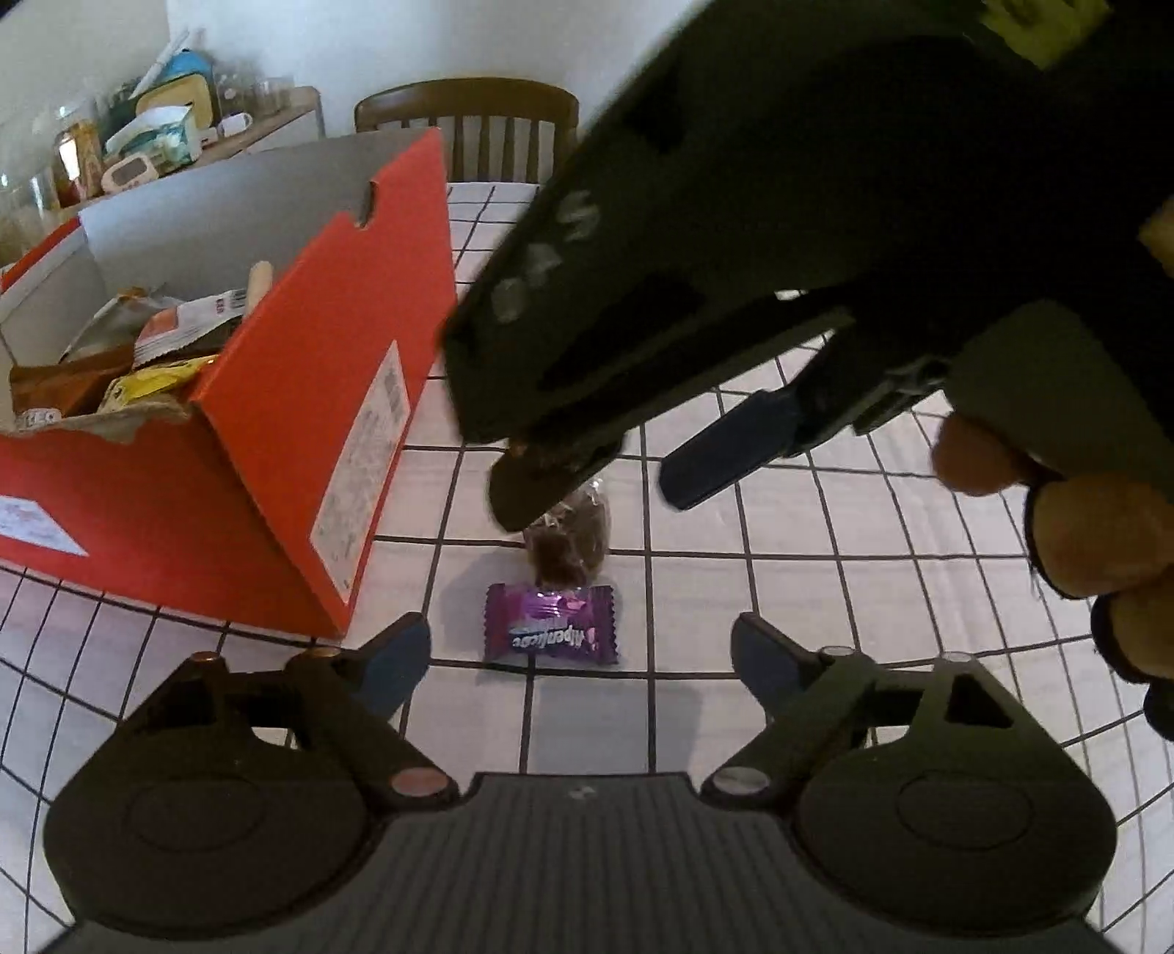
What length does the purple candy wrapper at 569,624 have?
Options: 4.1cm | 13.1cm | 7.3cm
4.1cm
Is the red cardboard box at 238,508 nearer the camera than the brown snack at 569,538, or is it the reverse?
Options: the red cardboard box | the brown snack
the red cardboard box
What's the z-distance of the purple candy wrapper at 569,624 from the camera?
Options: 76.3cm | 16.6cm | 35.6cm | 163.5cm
16.6cm
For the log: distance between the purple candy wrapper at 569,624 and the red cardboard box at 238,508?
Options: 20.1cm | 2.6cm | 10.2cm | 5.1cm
10.2cm
